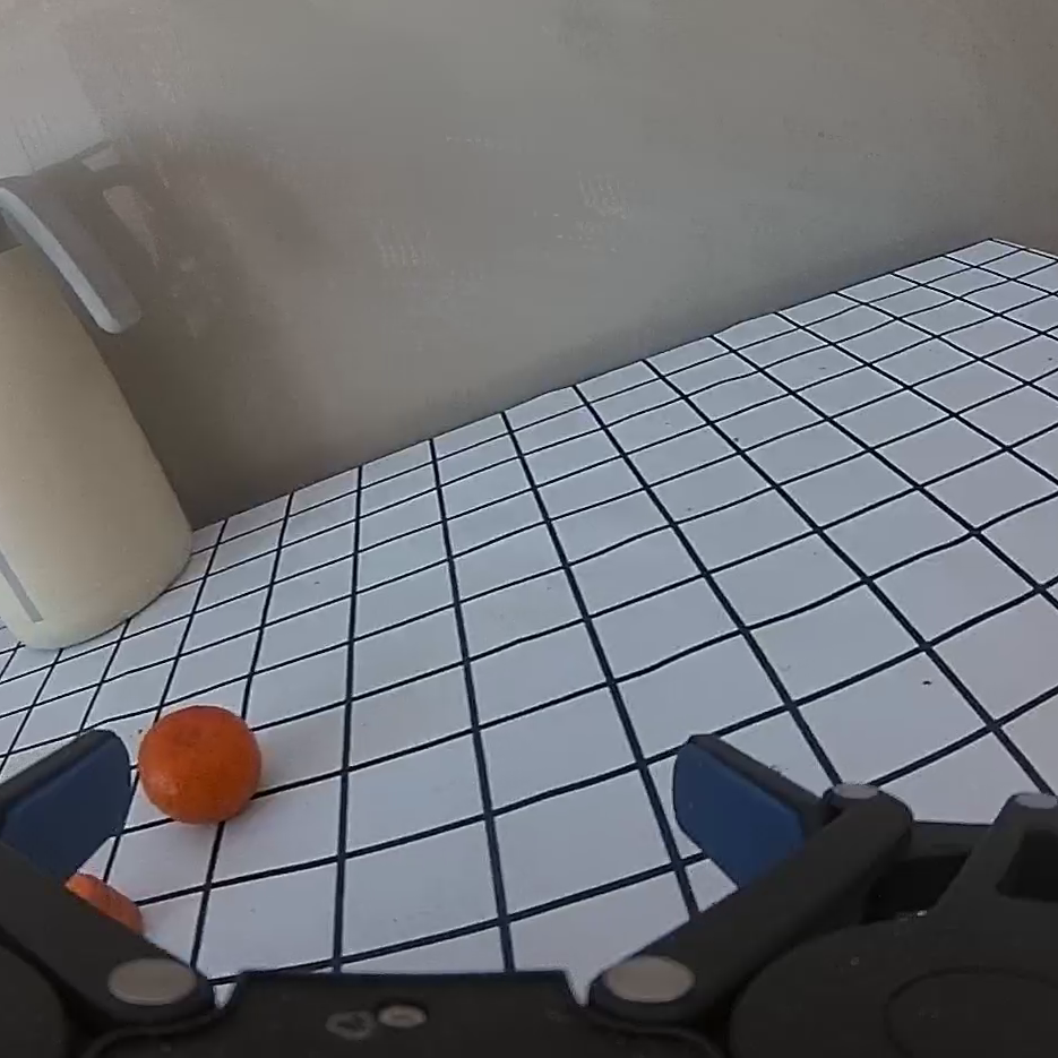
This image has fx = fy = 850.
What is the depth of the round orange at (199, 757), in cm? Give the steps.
Actual size: about 3.9 cm
Opposite edges: (199, 706), (199, 822)
Apparent size = 822 - 706 = 116 px
Depth = focal length * actual size / apparent size = 850 * 3.9 / 116 = 28.6 cm
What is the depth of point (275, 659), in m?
0.364
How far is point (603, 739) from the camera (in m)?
0.247
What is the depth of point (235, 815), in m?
0.280
